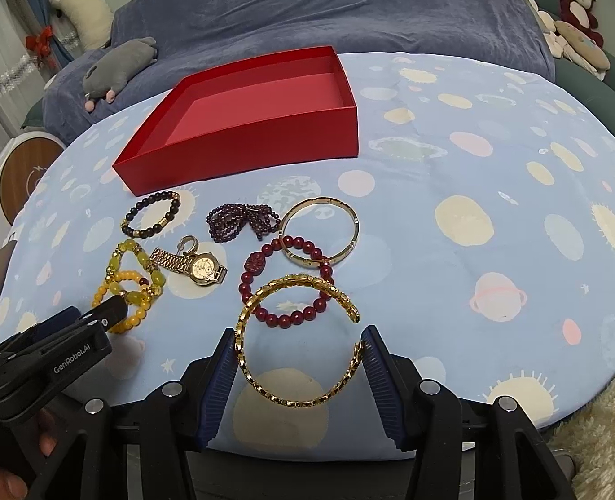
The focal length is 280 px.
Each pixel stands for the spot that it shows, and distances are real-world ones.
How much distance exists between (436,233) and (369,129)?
140 mm

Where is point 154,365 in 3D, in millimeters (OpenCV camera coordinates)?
(-100, 75, 151)

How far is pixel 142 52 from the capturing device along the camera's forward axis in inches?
34.83

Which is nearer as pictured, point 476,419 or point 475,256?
point 476,419

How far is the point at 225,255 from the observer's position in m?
0.194

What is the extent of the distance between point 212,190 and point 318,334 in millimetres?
165

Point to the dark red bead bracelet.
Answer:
(255,264)

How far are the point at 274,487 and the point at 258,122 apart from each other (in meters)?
0.246

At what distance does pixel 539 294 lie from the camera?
13.7 centimetres

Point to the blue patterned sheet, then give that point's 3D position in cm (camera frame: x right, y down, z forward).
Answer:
[456, 234], at (10.4, -1.2, 17.5)

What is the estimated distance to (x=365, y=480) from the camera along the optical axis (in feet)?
0.336

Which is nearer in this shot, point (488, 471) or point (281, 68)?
point (488, 471)

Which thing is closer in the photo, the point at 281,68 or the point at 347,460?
the point at 347,460

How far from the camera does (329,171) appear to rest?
22.7 cm

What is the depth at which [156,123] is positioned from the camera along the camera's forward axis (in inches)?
11.64

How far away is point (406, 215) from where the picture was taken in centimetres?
19.0

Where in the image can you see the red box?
(254, 117)

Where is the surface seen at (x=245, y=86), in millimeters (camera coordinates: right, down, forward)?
(-95, -261, 380)

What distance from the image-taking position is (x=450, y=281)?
156mm

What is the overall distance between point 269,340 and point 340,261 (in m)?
0.066

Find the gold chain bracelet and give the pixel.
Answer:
[295,337]
